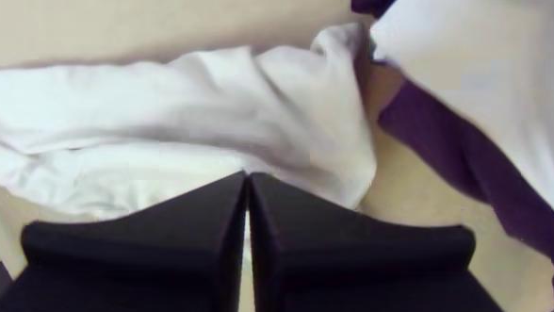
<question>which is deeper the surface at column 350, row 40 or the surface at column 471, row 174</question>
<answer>surface at column 350, row 40</answer>
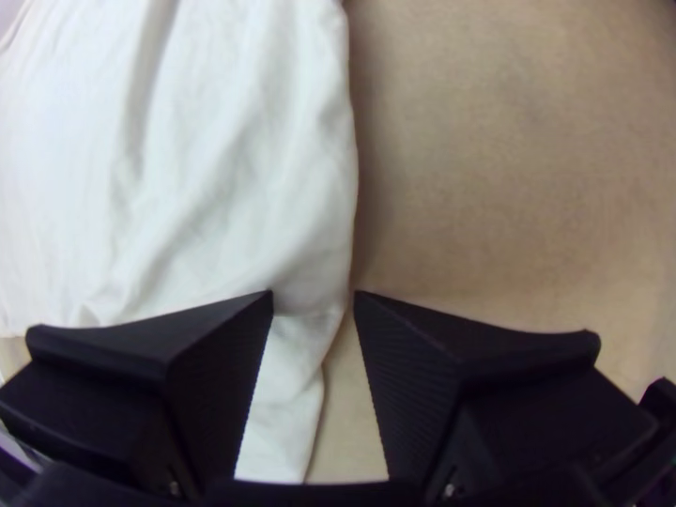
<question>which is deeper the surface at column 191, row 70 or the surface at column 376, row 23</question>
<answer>surface at column 191, row 70</answer>
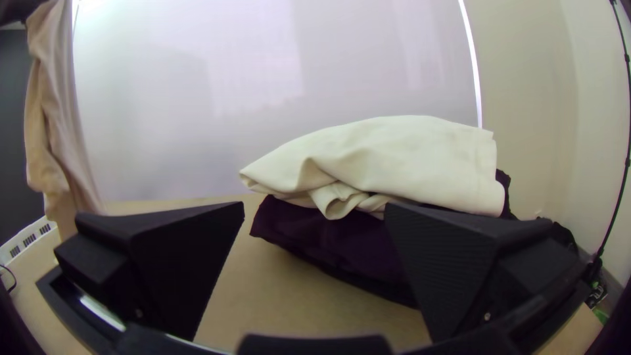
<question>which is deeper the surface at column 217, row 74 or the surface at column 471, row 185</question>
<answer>surface at column 217, row 74</answer>
